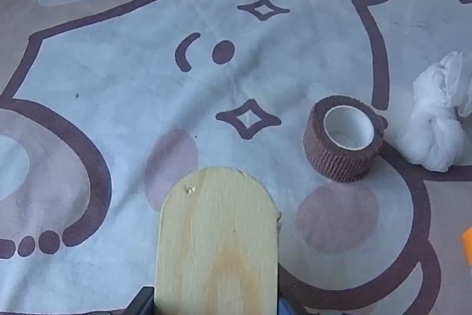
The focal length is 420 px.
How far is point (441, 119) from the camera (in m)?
0.219
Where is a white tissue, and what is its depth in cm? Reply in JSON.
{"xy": [449, 88], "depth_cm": 21.6}
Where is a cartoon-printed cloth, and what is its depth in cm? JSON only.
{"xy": [102, 58], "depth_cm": 26.9}
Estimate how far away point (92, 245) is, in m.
0.218
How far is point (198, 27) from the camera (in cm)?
28.0
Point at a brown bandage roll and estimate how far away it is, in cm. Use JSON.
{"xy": [343, 132], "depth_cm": 22.8}
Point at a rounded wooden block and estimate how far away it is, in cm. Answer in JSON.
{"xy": [217, 244], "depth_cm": 14.6}
